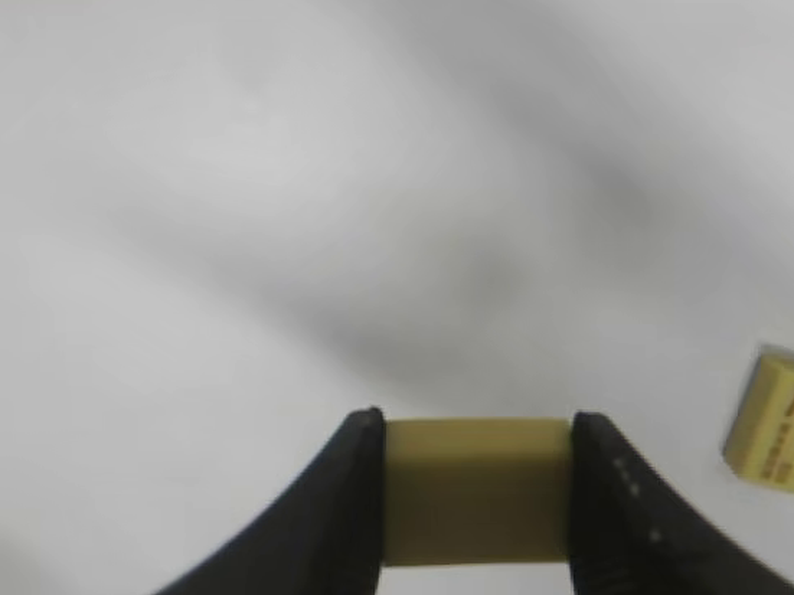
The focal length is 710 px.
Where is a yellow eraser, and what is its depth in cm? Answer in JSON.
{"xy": [476, 493], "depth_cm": 11.0}
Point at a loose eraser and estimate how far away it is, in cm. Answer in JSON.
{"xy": [786, 419], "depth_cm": 18.0}
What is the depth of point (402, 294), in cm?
17.4
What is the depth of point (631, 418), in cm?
18.7
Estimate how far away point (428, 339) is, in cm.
17.8
